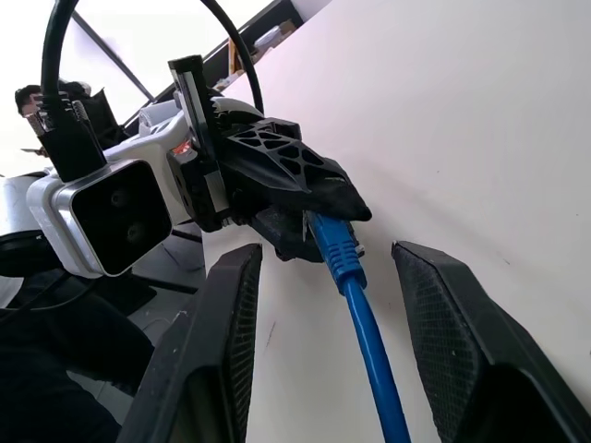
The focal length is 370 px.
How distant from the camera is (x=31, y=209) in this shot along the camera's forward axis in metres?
0.15

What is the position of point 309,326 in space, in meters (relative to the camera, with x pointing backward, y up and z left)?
(-0.211, -0.061, -0.011)

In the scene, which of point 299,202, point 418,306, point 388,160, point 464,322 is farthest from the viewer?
point 388,160

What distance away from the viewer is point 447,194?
0.699ft

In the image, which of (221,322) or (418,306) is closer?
(221,322)

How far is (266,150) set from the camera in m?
0.14

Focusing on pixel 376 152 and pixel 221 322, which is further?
pixel 376 152

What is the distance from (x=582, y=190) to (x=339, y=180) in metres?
0.12

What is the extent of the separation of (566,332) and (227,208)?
15.0cm

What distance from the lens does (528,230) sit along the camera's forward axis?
171mm

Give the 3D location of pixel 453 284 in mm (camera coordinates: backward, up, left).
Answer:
(-72, -13, -32)

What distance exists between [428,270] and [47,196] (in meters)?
0.15

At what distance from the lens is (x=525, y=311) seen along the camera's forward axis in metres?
0.15

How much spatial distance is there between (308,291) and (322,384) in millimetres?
60

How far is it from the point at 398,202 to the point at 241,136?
0.11 m

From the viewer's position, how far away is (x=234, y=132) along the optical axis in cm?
17.3

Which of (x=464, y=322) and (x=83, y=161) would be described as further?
(x=83, y=161)

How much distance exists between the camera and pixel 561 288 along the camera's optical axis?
149 millimetres

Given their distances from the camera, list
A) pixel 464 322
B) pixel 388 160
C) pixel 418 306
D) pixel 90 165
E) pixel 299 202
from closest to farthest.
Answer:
pixel 464 322, pixel 418 306, pixel 299 202, pixel 90 165, pixel 388 160

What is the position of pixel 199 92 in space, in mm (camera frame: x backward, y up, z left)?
(-151, 53, 38)

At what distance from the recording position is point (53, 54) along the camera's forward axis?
13.8cm

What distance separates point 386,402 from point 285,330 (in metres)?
0.15

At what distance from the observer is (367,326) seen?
85 millimetres
